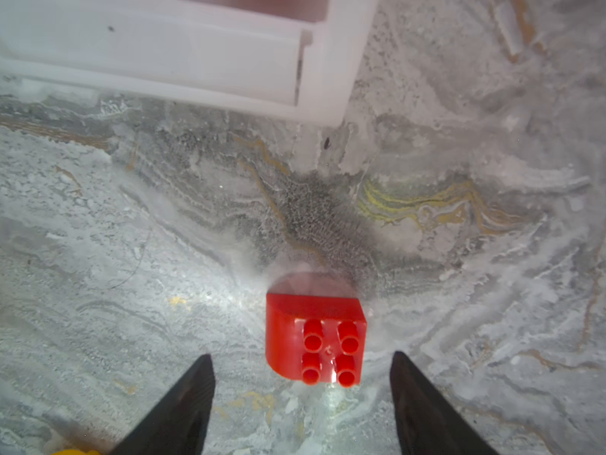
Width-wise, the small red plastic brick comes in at 47 mm.
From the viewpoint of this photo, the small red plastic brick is 113 mm away.
